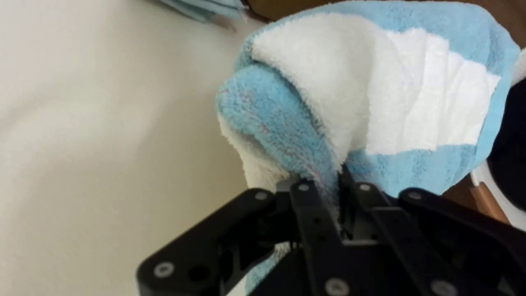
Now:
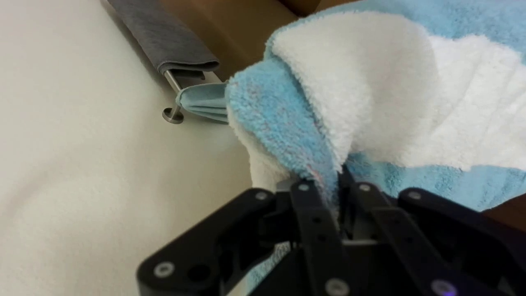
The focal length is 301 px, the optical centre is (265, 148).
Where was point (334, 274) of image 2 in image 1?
on the gripper
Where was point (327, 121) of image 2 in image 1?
moved
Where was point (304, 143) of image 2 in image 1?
moved
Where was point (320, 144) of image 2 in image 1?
moved
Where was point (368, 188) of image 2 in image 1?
on the gripper
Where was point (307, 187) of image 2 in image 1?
on the gripper
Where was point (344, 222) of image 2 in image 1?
on the gripper
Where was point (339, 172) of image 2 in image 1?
moved
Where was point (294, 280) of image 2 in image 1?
on the gripper
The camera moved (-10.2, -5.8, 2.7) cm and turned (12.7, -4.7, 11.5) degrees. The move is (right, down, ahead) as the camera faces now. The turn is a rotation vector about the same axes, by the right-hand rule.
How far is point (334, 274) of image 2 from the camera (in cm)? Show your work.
Match in image 1: it moves with the camera, so can't triangulate
Depth by eye ~ 7.3 cm
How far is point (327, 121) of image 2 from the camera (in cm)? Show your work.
Match in image 1: it moved, so can't triangulate
Depth by eye ~ 13.9 cm
